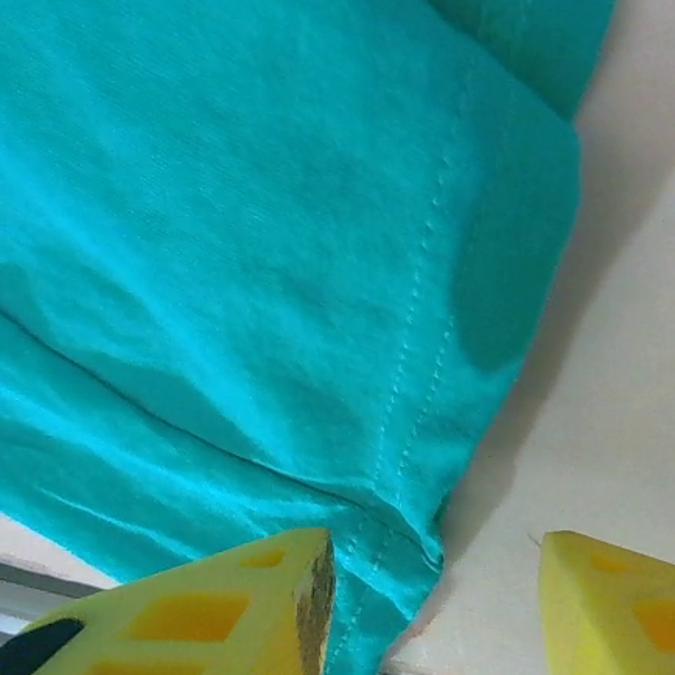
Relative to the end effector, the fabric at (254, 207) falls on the left.
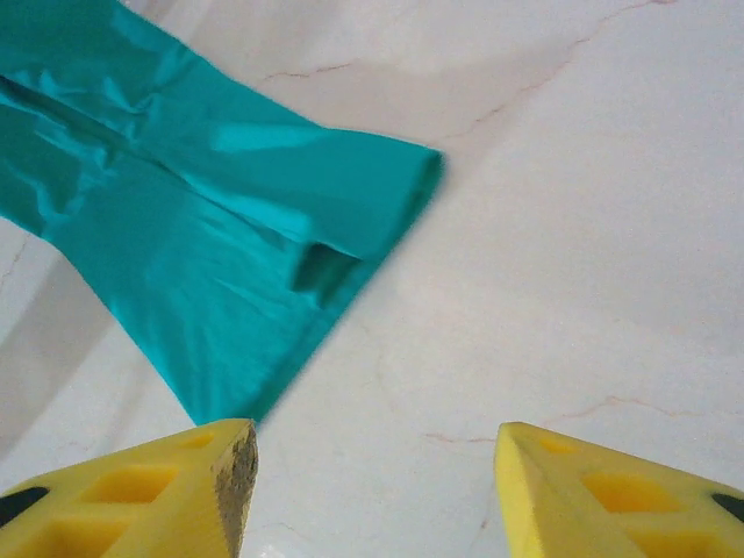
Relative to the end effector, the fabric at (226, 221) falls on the left.
